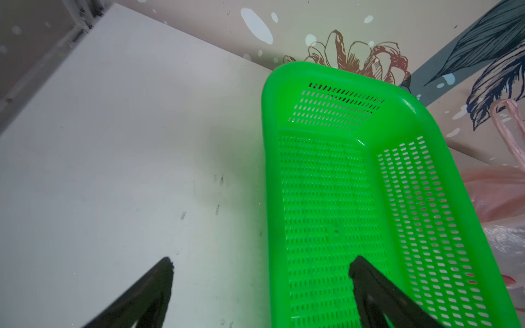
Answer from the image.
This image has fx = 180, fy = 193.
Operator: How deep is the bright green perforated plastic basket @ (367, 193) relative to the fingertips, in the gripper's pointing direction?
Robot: ~19.1 cm.
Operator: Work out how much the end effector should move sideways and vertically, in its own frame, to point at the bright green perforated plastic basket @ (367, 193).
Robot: Right by 18.1 cm, down by 9.8 cm.
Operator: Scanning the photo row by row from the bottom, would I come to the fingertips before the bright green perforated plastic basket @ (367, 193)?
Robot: Yes.
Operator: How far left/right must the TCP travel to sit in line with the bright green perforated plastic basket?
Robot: Right by 18.1 cm.
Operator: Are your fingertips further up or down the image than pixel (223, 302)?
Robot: Up.
